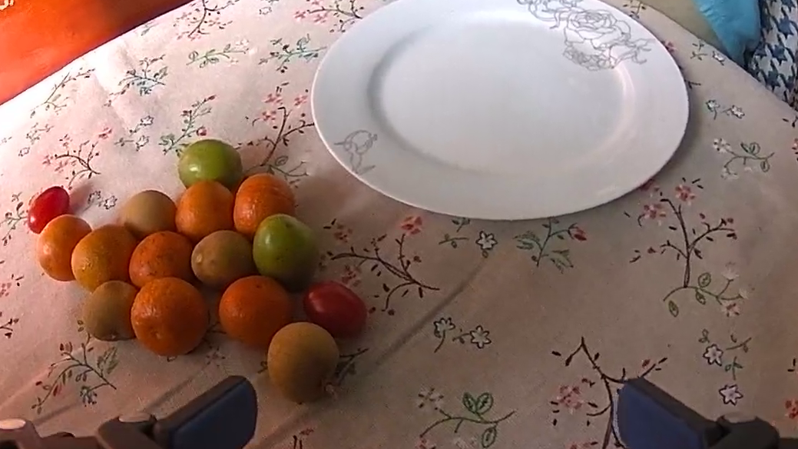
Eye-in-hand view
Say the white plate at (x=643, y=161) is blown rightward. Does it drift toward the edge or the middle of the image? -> the edge
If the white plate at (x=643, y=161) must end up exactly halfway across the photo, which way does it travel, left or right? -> left
